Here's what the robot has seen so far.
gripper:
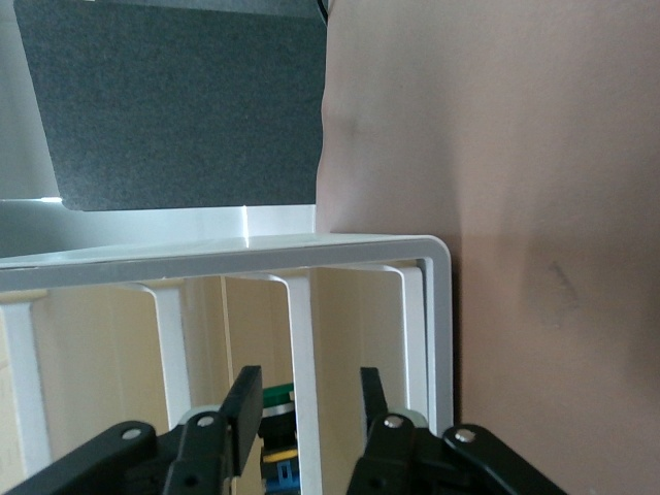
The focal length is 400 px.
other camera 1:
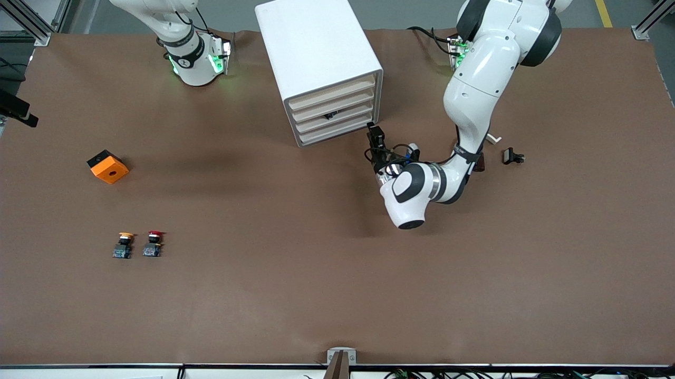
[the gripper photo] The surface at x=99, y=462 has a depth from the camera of 9.6cm.
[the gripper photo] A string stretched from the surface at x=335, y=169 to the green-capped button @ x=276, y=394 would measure 31.3cm.
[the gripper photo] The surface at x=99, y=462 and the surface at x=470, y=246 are 18.9cm apart.
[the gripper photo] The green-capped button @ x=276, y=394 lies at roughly 27.3cm from the camera.
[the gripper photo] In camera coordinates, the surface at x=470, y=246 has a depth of 21.9cm.
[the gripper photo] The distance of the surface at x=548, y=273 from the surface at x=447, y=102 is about 12.3cm.
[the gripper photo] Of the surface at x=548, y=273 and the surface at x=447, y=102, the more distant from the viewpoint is the surface at x=447, y=102.
